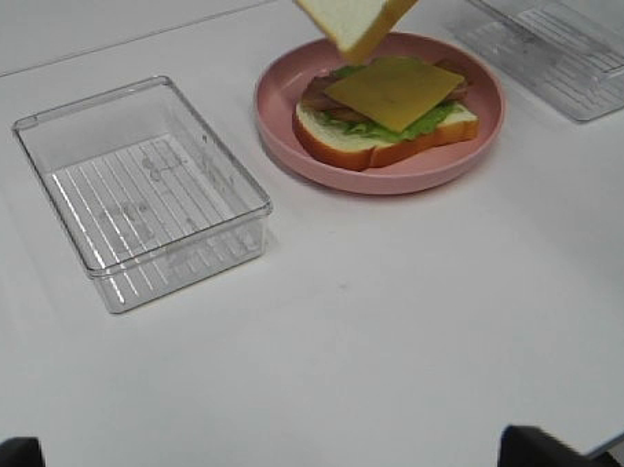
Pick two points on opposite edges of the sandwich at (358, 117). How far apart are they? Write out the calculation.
Real size: about 15.1 cm
Endpoints: (294, 135), (467, 88)
Apparent size = sqrt((467 - 294)^2 + (135 - 88)^2) = 179 px
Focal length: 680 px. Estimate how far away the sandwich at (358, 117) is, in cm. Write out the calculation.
Distance = focal length * real size / apparent size = 680 * 15.1 / 179 = 57.4 cm
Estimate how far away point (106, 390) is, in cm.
42.5
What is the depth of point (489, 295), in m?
0.469
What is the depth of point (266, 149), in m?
0.581
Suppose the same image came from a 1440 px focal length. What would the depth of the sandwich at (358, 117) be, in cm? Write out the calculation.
Distance = focal length * real size / apparent size = 1440 * 15.1 / 179 = 121.5 cm
